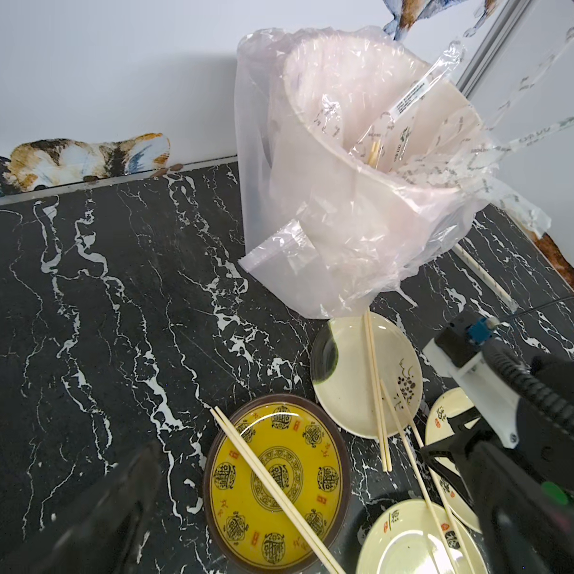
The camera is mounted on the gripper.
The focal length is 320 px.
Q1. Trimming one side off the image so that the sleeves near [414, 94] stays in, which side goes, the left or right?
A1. Left

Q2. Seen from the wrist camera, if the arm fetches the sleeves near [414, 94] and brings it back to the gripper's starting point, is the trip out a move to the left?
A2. No

